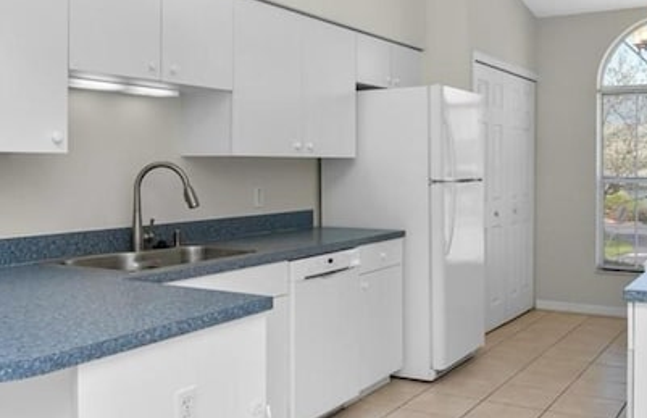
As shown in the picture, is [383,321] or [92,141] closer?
[92,141]

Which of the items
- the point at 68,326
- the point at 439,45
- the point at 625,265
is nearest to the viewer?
the point at 68,326

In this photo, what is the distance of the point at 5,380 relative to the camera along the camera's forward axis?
149 cm

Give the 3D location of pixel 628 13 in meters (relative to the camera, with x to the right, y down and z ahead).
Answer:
(2.65, -1.69, 6.18)

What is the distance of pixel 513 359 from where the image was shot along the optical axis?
5.01 meters

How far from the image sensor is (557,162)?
21.7 ft

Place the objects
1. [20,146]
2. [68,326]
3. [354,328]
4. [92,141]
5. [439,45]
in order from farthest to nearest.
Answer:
[439,45], [354,328], [92,141], [20,146], [68,326]

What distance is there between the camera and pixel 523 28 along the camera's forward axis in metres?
6.30

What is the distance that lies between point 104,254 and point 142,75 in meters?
0.79

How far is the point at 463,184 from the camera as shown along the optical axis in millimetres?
4574

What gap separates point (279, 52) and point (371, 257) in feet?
4.00

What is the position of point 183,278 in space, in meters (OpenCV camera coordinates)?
(-0.52, 0.25, 2.75)

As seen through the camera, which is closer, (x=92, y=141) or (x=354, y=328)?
(x=92, y=141)

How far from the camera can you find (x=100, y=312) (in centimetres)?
196

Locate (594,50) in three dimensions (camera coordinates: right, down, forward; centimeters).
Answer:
(241, -140, 636)

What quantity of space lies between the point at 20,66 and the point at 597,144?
526 centimetres

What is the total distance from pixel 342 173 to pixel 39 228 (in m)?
2.09

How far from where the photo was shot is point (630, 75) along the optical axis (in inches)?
248

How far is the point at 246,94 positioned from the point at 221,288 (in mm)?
1022

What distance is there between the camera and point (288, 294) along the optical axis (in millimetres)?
3364

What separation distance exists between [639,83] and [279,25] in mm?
3918

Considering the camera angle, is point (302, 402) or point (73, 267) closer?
point (73, 267)

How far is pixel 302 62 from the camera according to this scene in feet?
13.0
